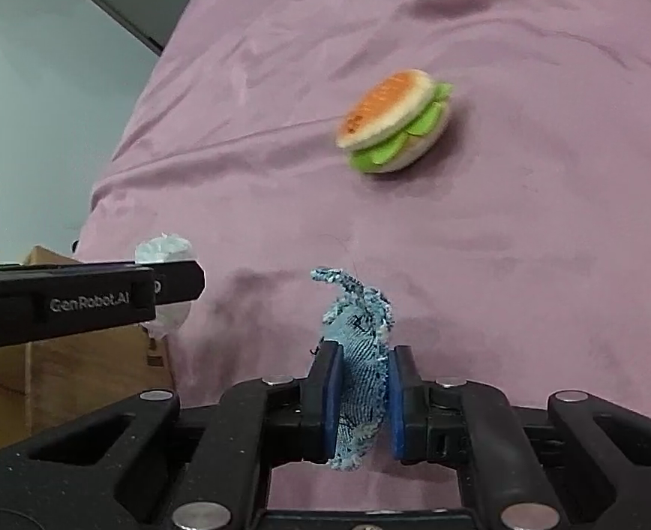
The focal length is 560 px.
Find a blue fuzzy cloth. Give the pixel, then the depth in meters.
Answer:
(356, 380), 0.137 meters

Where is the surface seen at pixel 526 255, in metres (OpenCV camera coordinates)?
(0.072, -0.003, 0.193)

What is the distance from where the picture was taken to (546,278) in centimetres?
18.4

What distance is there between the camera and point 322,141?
30.9cm

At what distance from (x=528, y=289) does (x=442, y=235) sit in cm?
4.9

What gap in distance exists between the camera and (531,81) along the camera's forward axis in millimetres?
227

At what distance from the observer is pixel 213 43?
1.601ft

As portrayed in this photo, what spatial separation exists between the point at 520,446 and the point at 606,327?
4.18 inches

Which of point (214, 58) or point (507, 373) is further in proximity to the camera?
point (214, 58)

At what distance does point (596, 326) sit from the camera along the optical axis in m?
0.16

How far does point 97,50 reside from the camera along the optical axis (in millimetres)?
1444

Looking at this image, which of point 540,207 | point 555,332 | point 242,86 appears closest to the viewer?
point 555,332

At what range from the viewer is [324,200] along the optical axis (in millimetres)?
288

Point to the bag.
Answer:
[163,248]

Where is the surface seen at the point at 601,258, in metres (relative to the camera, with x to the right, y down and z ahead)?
(0.092, -0.001, 0.172)

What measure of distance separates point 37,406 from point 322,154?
0.20m

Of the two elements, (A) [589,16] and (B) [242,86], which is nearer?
(A) [589,16]

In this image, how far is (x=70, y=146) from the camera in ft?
4.57

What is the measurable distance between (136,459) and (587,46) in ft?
0.77

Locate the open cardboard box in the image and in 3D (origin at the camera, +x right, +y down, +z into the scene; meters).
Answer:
(75,357), at (-0.129, 0.049, 0.266)
